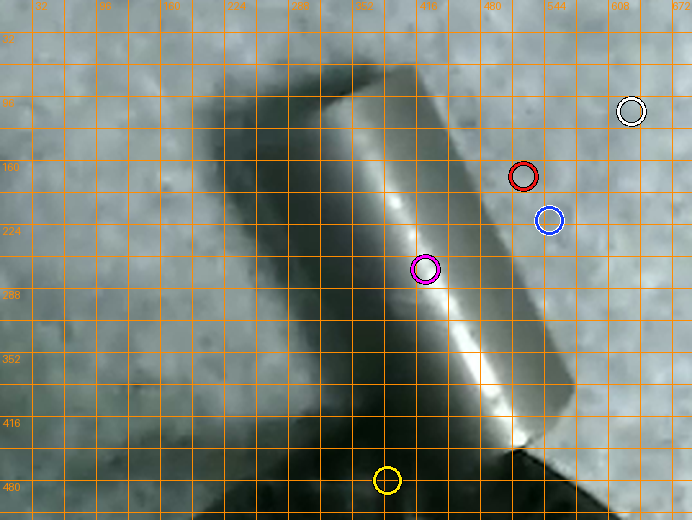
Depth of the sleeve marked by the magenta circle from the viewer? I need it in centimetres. 9.7
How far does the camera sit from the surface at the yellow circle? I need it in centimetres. 11.0
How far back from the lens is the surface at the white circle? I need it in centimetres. 10.7
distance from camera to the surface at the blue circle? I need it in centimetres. 11.0
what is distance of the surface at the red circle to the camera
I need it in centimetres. 11.0
